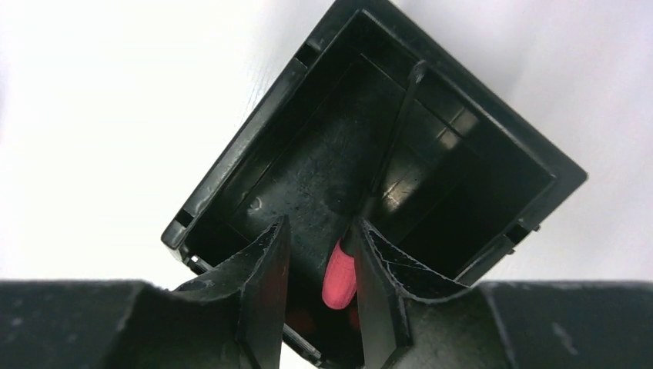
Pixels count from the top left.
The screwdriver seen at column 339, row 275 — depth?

0.198 metres

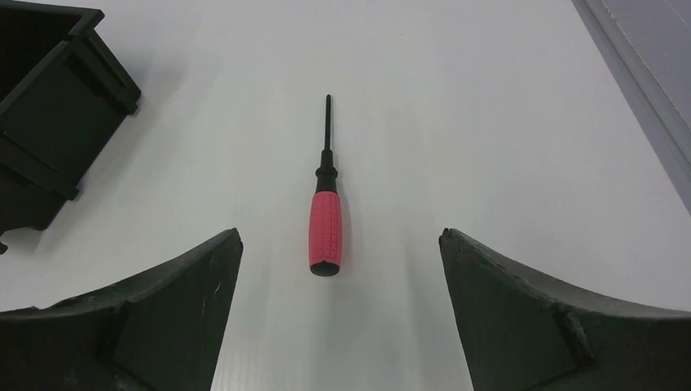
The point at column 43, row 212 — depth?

0.257 metres

